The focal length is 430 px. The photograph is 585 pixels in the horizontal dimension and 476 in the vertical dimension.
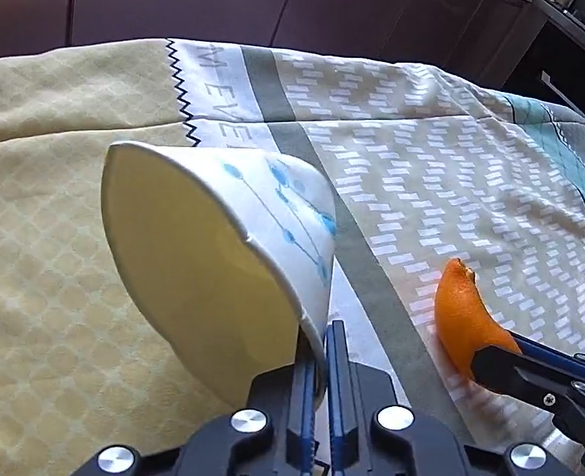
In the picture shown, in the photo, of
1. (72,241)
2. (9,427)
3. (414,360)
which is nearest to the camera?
(9,427)

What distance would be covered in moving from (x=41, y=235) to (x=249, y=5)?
539 mm

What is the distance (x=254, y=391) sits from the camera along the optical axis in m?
0.10

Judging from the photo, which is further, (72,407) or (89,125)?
(89,125)

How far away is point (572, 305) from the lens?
0.814ft

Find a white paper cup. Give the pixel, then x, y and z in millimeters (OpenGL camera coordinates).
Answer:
(215, 256), at (-22, -5, -120)

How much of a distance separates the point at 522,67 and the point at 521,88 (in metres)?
0.08

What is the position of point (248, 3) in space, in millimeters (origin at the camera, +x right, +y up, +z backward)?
(-69, 344, -568)

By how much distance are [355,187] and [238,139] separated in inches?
2.82

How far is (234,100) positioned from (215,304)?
0.17m

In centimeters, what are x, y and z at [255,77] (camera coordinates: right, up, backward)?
(-2.5, 10.6, -27.0)

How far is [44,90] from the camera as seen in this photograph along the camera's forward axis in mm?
203

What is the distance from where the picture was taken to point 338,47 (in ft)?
2.55

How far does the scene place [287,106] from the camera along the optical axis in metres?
0.27

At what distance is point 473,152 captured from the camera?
1.046ft

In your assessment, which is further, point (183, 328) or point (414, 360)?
point (414, 360)

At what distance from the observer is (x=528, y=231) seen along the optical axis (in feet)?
0.92

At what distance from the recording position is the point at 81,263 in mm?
160
